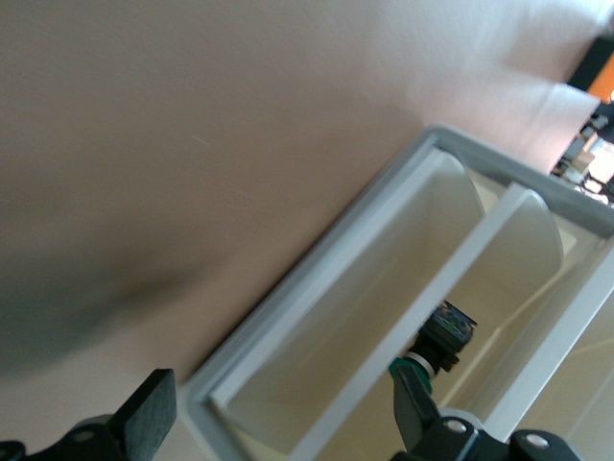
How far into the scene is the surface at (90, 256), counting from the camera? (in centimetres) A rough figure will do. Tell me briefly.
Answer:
The surface at (90, 256) appears at a camera distance of 14 centimetres.
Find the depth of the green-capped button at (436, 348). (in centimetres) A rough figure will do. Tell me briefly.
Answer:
The green-capped button at (436, 348) is at a depth of 30 centimetres.
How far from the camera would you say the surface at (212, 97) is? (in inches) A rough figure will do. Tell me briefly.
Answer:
The surface at (212, 97) has a depth from the camera of 6 inches.
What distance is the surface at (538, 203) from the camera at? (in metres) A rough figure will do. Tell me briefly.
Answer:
The surface at (538, 203) appears at a camera distance of 0.25 metres.
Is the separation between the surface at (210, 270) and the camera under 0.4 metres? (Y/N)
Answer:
Y.
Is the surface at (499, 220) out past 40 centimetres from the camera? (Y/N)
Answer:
N.
